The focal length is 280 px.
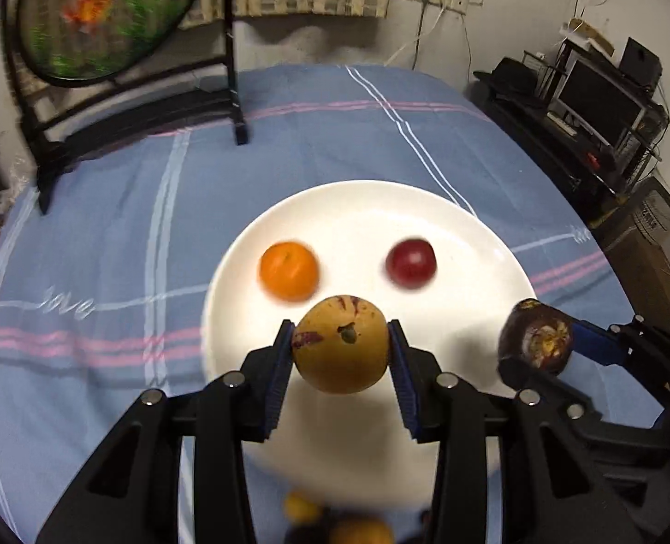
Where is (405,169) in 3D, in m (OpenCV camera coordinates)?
(0.082, -0.118, 0.307)

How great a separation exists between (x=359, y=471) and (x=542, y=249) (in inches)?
11.35

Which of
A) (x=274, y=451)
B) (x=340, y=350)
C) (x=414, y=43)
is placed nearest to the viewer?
(x=340, y=350)

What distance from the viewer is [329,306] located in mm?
112

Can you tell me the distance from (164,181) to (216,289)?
19.5cm

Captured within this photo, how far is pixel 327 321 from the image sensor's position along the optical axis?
0.353 feet

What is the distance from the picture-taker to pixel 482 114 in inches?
16.95

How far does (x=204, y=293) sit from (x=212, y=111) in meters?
0.282

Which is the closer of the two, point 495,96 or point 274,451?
point 274,451

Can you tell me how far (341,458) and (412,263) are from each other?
0.145m

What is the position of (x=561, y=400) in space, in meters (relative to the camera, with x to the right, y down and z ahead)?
(0.094, 0.056, 0.081)

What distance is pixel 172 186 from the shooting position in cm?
27.6

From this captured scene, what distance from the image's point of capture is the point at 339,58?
82.9 centimetres

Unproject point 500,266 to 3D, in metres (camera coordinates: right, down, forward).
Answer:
(0.149, -0.003, 0.224)

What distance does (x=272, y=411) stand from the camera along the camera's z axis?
0.077 m

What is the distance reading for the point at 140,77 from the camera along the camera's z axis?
0.244 metres

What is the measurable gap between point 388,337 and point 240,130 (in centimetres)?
32.7

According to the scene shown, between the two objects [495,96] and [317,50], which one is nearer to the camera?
[317,50]

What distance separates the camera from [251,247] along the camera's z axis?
208mm

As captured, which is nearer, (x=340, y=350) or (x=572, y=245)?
(x=340, y=350)

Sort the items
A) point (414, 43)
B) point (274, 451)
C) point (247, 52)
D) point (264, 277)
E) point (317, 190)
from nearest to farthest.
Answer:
point (274, 451), point (264, 277), point (317, 190), point (247, 52), point (414, 43)

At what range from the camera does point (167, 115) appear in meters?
0.305

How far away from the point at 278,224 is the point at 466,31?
4.107 feet
